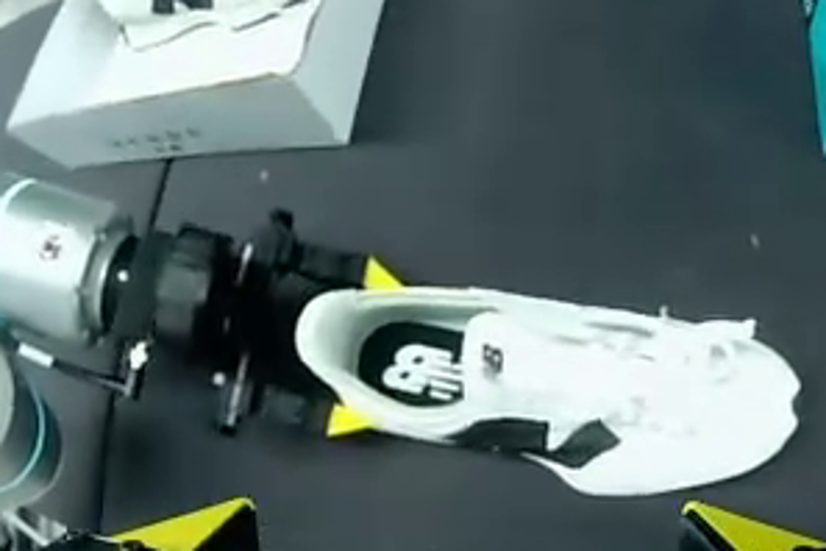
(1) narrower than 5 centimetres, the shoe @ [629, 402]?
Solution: no
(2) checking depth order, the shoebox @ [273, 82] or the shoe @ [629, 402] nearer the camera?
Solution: the shoe
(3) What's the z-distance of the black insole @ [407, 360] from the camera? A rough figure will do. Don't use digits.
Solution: thirty-seven centimetres
